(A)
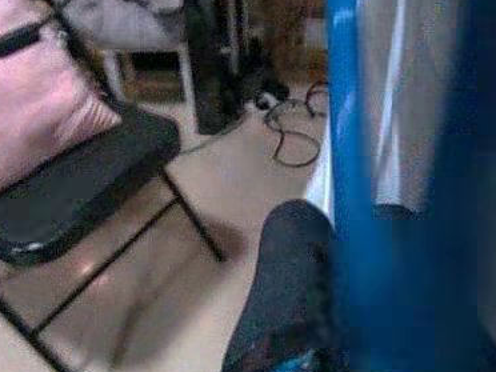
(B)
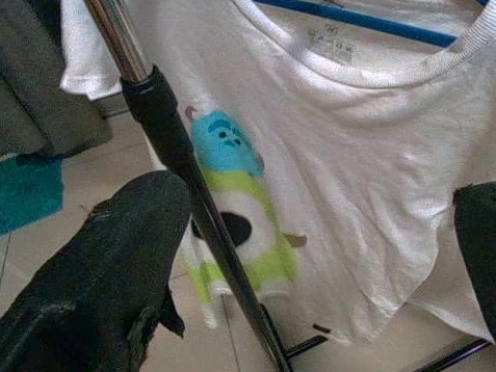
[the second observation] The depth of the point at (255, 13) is 0.29 m.
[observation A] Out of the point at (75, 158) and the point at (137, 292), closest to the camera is the point at (75, 158).
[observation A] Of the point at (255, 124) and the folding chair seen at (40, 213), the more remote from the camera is the point at (255, 124).
